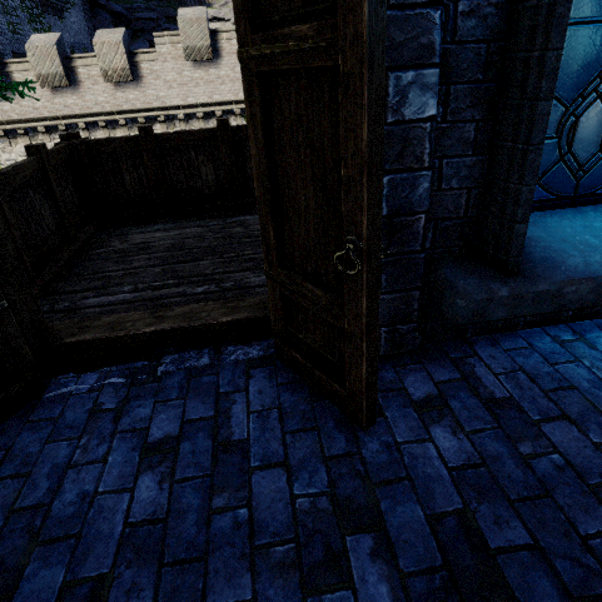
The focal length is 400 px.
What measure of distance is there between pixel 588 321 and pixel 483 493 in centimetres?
174

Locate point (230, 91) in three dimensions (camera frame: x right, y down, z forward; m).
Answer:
(-3.63, -10.84, 19.83)

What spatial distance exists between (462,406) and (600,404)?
0.73 meters

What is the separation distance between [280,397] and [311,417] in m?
0.24

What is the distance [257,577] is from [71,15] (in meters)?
46.0

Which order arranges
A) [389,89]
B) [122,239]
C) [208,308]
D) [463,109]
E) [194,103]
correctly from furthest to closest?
[194,103] > [122,239] > [208,308] > [463,109] > [389,89]

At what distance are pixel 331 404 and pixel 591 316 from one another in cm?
200

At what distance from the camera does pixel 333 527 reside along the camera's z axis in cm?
179

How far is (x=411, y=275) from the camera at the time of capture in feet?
7.90

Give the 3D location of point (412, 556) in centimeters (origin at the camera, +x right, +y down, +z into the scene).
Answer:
(44, 100, 167)

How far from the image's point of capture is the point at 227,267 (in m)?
4.02

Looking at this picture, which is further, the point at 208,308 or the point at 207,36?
the point at 207,36

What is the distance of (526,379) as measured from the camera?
2.44m

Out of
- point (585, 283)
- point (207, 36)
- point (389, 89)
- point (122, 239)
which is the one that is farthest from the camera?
point (207, 36)

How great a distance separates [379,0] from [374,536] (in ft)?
6.58

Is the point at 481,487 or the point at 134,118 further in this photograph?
the point at 134,118

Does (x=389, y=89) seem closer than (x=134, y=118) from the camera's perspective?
Yes

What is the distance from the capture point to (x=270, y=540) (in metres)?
1.76

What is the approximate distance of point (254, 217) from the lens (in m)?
5.28

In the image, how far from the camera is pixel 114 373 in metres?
2.74

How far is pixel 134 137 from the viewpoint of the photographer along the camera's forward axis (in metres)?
5.06

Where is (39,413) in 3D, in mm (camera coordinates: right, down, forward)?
(-1590, 671, 2470)

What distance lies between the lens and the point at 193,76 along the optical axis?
63.1ft
